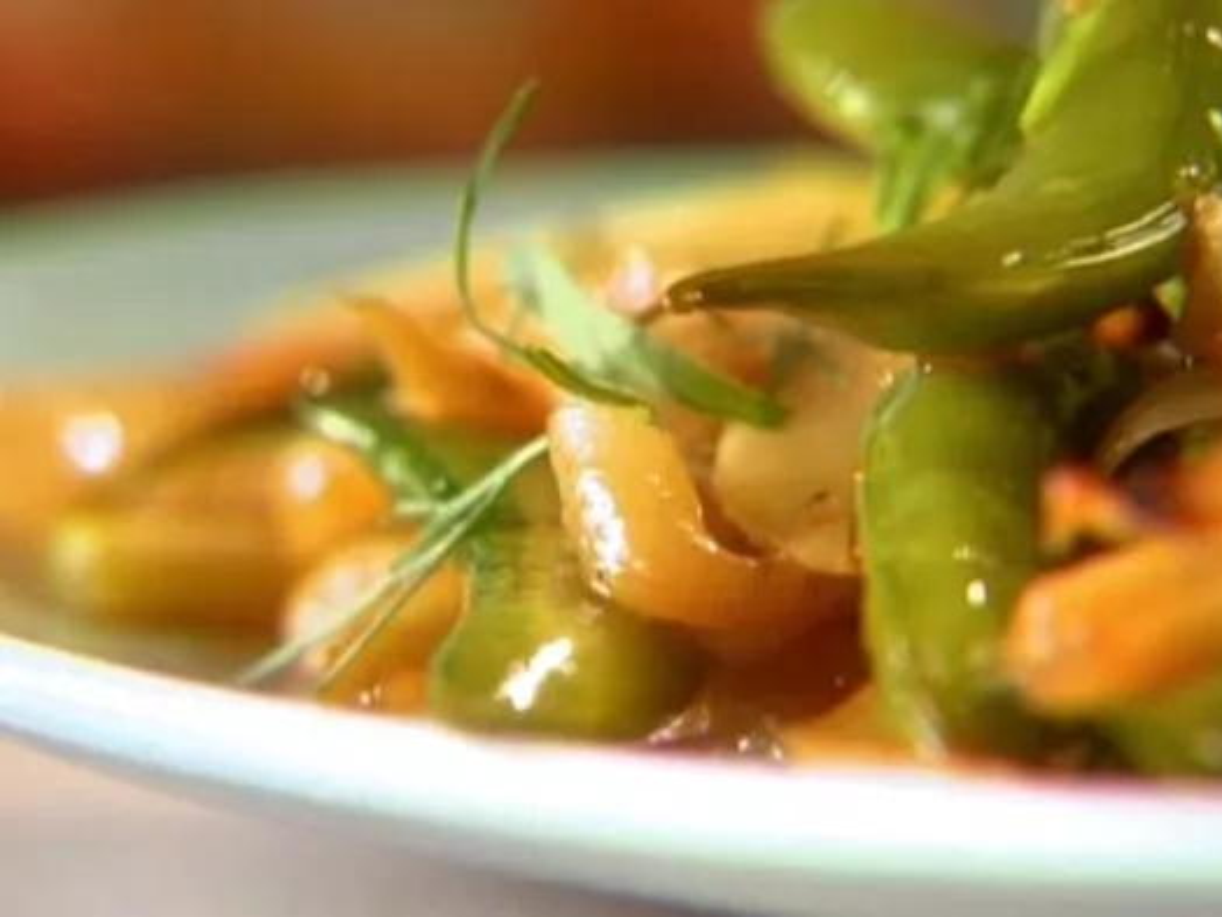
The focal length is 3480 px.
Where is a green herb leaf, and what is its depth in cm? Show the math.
Location: (588, 323)
Endpoints: (462, 199), (775, 425)
Size in pixels = sqrt((775 - 462)**2 + (425 - 199)**2) = 386 px
Real size ~ 2.5 cm
Depth = focal length * real size / size in pixels = 3480 * 2.5 / 386 = 22.5 cm
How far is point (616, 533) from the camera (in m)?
0.227
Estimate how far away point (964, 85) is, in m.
0.265
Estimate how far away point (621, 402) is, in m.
0.226
